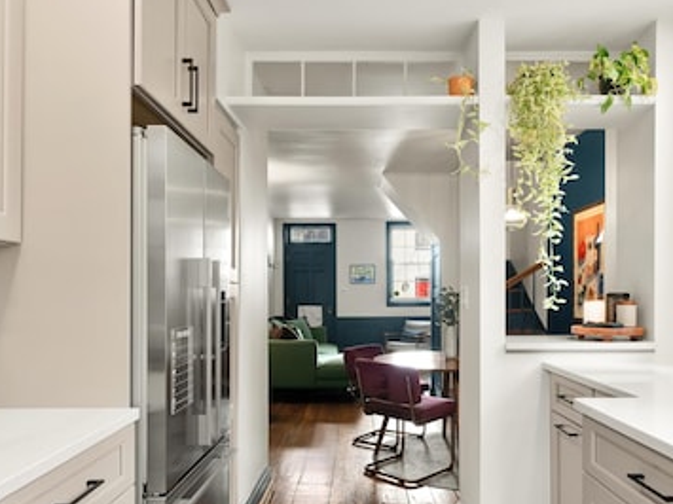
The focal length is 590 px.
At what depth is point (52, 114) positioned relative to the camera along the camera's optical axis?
1.76 metres

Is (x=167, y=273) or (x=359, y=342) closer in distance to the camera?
(x=167, y=273)

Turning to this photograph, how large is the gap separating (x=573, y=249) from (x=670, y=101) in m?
1.69

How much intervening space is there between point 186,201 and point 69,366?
60 cm

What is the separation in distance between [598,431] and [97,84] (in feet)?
5.68

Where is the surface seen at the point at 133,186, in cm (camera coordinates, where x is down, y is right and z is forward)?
(-18, -58, 174)

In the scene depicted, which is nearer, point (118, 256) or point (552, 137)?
point (118, 256)

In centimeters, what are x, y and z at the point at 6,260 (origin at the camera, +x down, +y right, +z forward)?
(3, -93, 174)

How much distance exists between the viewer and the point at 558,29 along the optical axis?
2.86 metres

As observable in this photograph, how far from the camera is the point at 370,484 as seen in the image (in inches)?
145

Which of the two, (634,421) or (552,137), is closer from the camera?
(634,421)

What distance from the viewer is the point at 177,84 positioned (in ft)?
6.96

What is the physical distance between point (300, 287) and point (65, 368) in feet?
27.1

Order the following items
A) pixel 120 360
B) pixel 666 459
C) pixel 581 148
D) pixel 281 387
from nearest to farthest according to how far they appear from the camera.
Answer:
pixel 666 459, pixel 120 360, pixel 581 148, pixel 281 387

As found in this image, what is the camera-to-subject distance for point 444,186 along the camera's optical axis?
588 centimetres

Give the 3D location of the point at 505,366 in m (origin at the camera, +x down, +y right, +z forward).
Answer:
(0.53, 0.77, 2.63)

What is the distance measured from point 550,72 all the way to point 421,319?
24.2 feet

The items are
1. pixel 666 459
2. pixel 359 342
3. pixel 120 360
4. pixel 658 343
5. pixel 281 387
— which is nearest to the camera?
pixel 666 459

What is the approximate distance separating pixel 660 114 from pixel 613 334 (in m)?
1.05

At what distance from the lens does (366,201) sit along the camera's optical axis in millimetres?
8048

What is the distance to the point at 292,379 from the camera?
6.44 meters

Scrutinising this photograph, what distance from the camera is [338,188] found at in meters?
6.99

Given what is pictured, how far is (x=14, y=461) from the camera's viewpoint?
119 cm
